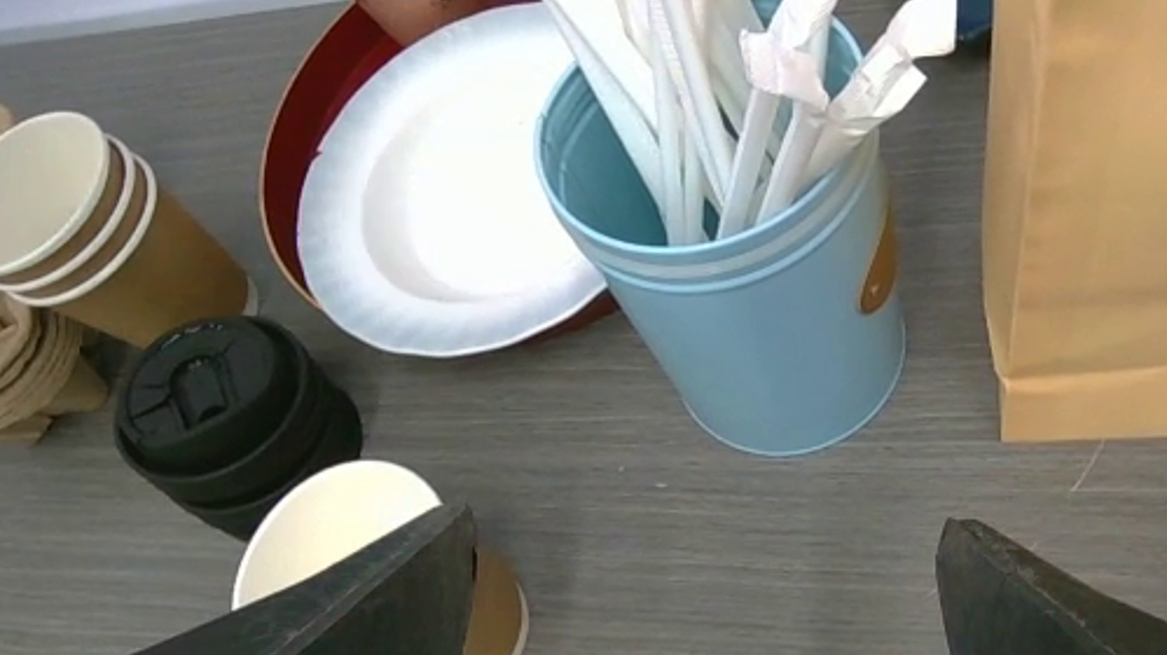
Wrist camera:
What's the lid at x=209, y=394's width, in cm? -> About 7.8 centimeters, judging by the image.
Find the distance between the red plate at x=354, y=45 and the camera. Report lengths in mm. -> About 557 millimeters from the camera.
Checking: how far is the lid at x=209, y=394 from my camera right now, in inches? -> Estimated at 15.9 inches.
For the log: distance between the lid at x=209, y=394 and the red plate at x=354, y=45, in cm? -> Around 26.8 centimeters.
